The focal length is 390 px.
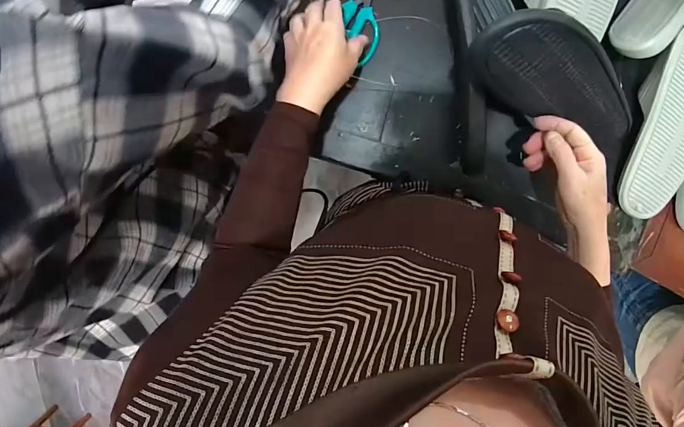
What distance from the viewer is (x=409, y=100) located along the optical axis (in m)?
0.468

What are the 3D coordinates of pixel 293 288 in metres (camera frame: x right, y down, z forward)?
(-0.027, 0.041, 0.209)

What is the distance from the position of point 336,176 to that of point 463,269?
1.143 m

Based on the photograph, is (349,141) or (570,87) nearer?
(570,87)

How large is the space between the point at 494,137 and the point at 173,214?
0.398 meters

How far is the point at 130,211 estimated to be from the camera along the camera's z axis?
34.6 centimetres

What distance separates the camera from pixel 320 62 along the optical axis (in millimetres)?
368

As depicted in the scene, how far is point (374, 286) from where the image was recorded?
207mm

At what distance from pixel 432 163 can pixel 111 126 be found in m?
0.385

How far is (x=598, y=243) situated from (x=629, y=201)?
163mm

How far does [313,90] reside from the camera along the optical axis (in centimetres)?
37.0

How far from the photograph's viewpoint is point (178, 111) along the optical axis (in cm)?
23.9

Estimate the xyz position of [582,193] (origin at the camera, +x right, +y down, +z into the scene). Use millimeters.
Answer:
(232, -29, 323)

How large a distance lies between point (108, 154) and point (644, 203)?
0.581m

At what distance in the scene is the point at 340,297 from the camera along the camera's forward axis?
20.1cm

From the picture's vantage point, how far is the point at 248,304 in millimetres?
200

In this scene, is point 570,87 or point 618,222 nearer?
point 570,87

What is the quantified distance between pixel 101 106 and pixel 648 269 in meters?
0.666

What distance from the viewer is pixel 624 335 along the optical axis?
64.3 centimetres

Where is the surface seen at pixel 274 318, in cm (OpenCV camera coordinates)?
(-3.5, 5.3, 18.9)
